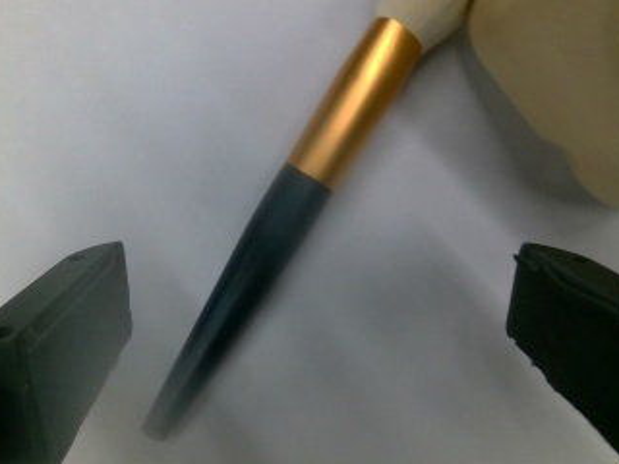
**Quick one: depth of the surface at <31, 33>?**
About 5.3 inches

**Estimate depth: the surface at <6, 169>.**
About 5.4 inches

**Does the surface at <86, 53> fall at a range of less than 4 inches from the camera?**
No

